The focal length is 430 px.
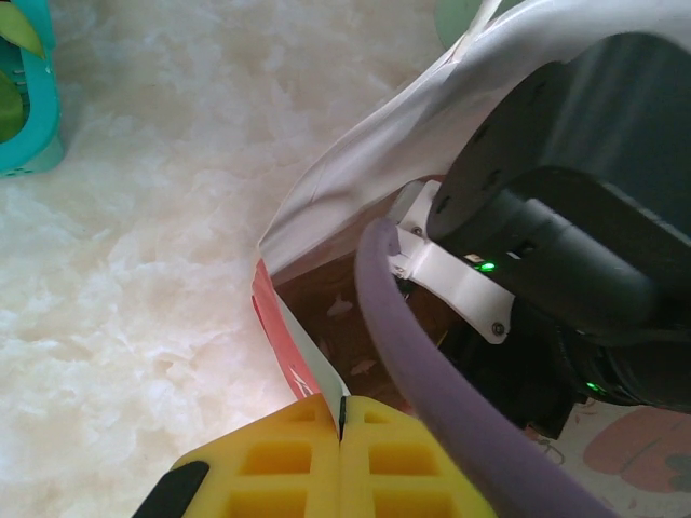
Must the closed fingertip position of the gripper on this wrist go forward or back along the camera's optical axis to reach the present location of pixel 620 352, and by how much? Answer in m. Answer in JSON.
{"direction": "forward", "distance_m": 0.045}

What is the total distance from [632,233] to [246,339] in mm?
282

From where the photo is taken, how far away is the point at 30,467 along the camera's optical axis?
11.45 inches

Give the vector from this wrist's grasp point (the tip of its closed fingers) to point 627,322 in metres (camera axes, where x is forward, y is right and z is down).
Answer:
(0.012, 0.072, -0.019)

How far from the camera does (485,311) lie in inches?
7.42

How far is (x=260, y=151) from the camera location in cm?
34.4

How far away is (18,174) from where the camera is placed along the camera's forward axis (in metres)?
0.303

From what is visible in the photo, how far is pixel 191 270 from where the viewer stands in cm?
32.5

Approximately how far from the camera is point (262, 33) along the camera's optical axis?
0.354 meters

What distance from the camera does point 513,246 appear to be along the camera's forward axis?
10.2 cm

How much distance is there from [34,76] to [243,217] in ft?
0.514

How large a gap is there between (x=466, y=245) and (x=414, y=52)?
330mm

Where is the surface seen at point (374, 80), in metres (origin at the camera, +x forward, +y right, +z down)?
(0.369, 0.031, -0.159)

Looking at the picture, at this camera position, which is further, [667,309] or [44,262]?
[44,262]

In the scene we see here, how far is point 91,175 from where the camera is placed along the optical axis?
31.8 cm

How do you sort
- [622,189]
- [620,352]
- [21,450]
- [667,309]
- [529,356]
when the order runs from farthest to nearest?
[21,450] > [529,356] > [620,352] > [667,309] > [622,189]

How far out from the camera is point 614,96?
80 millimetres

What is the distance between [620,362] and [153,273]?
0.968 feet

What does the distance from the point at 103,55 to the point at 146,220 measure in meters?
0.135

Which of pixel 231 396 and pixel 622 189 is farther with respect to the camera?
pixel 231 396

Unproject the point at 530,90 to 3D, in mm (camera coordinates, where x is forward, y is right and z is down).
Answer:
(103, 47, -42)

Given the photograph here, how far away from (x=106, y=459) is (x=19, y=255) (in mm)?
159

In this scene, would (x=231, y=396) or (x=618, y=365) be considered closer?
(x=618, y=365)

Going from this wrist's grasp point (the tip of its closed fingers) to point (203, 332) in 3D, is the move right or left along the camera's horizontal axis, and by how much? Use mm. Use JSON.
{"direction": "left", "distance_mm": 103}

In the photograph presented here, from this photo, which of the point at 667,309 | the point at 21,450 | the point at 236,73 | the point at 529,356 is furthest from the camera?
the point at 236,73

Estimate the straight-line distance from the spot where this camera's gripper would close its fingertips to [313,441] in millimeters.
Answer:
24

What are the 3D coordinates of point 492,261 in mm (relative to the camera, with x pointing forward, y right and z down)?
(110, 40, 0)
